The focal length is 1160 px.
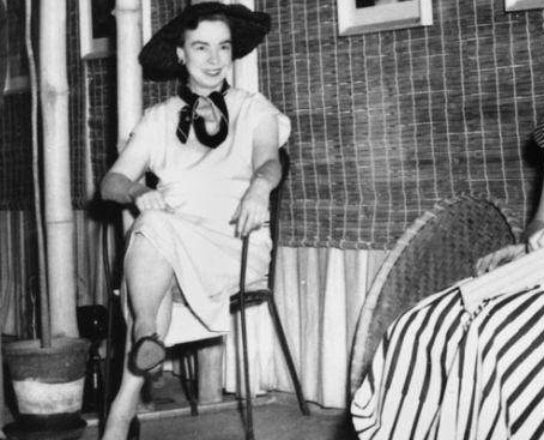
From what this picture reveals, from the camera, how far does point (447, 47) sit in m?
3.44

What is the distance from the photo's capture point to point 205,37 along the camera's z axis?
3628 mm

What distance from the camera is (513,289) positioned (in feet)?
7.54

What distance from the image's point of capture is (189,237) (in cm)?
348

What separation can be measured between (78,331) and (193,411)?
499mm

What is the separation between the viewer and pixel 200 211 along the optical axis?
3636 millimetres

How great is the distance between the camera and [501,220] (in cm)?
302

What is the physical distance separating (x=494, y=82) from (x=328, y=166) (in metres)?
0.79

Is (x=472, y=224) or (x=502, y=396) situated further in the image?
(x=472, y=224)

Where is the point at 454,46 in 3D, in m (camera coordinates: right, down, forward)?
(0.54, -0.52, 3.41)

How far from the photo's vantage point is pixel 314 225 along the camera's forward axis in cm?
401

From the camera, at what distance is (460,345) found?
2.24 meters

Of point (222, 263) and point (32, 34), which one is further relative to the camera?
point (32, 34)

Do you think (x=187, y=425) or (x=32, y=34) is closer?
(x=187, y=425)

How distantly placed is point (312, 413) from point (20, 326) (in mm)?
2110

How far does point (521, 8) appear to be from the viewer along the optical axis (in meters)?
3.15

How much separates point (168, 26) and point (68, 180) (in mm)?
688

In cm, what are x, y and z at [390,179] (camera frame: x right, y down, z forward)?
(38, -13, 369)

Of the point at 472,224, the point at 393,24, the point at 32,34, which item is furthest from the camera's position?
the point at 32,34

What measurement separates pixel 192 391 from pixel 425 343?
222cm

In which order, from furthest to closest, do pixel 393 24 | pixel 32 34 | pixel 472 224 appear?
pixel 32 34, pixel 393 24, pixel 472 224

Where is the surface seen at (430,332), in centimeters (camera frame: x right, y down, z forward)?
(31, 22, 230)

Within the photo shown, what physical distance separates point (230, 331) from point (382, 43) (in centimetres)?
119
